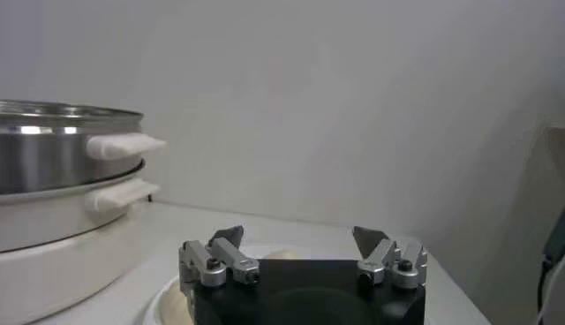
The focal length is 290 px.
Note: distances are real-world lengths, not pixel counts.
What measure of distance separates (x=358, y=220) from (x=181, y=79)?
19.62 inches

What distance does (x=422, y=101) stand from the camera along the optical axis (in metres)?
0.560

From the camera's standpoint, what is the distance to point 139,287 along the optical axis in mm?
364

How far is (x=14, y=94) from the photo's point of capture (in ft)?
2.286

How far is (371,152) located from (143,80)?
527 mm

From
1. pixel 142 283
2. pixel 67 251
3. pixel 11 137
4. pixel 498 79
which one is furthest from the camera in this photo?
pixel 498 79

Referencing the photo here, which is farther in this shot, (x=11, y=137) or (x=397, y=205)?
(x=397, y=205)

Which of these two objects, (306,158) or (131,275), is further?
(306,158)

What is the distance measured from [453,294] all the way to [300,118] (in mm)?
409

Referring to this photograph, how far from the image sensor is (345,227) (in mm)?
645

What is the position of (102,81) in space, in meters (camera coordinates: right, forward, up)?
(-0.423, 0.663, 0.189)

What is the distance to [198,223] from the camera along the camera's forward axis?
22.01 inches

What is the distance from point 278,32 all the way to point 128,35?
0.337 metres

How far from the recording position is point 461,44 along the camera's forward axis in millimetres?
529

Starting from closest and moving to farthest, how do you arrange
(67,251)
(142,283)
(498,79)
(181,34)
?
(67,251) → (142,283) → (498,79) → (181,34)

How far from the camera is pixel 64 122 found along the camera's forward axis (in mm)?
272

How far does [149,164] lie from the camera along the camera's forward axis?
68.5 centimetres

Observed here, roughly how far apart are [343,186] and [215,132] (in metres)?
0.306

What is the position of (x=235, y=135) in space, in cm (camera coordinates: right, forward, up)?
(-11.2, 64.1, 6.2)

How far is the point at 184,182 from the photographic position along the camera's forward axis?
681mm

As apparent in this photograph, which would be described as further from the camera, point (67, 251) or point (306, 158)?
point (306, 158)

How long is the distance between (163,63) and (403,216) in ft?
2.037

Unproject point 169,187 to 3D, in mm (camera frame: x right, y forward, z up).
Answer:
(-277, 688, -57)
